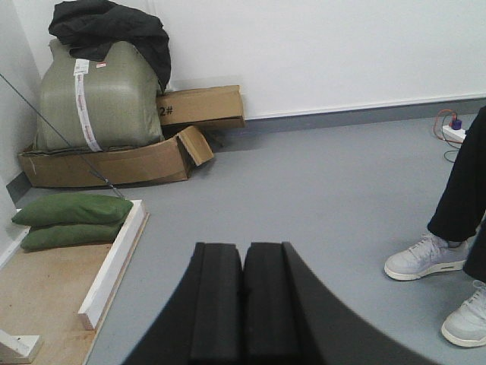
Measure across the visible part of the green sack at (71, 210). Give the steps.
Real span ≈ 12.9 cm
Opposite edges: (71, 193), (72, 223)
Span in the image = √((72 - 71)² + (223 - 193)²) = 30 px
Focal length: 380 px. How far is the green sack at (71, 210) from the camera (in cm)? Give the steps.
Depth = focal length · real span / span in the image = 380 · 12.9 / 30 = 163.4 cm
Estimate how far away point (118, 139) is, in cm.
187.9
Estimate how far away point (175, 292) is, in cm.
10.2
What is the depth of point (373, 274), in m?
1.31
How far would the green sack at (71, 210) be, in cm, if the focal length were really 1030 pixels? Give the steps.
Depth = focal length · real span / span in the image = 1030 · 12.9 / 30 = 442.9 cm
